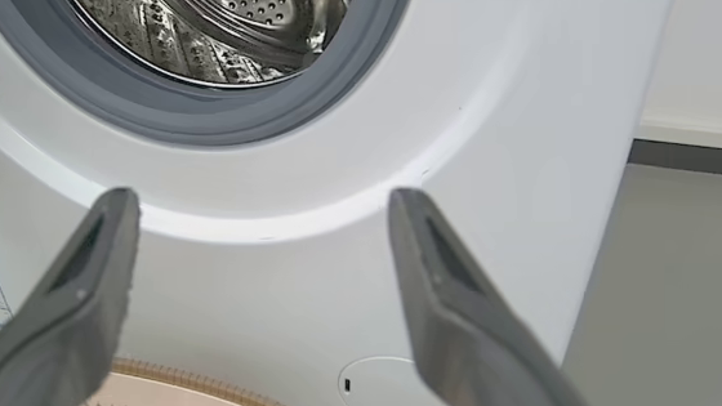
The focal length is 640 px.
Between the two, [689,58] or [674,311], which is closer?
[674,311]

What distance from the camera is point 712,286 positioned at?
2.760 ft

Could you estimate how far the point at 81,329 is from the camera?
0.08 metres

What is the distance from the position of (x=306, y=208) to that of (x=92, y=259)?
39.9 centimetres

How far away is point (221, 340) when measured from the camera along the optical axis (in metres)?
0.58

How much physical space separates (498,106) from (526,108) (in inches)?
0.62

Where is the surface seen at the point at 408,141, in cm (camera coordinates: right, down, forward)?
(2.9, -4.1, 43.8)

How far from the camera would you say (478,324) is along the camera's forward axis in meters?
0.08

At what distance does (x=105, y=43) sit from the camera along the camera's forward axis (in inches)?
20.57

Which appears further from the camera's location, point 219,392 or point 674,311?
point 674,311

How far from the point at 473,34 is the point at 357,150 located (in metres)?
0.11

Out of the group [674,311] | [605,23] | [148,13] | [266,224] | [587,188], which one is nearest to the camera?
[605,23]

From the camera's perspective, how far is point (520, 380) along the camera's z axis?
7.8cm

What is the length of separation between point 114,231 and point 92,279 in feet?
0.04

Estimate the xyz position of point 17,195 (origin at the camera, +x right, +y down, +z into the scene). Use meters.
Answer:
(-0.307, -0.006, 0.530)

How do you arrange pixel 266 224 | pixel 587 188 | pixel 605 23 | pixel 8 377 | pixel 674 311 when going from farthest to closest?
pixel 674 311, pixel 266 224, pixel 587 188, pixel 605 23, pixel 8 377

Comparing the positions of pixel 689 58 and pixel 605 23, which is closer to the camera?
pixel 605 23

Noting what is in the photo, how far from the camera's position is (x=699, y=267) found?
0.87 meters

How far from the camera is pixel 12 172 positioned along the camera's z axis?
0.51m

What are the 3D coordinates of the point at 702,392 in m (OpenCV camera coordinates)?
(0.340, 0.192, 0.716)

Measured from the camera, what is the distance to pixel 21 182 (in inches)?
20.46

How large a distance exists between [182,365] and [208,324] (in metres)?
0.08

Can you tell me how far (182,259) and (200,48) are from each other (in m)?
0.31
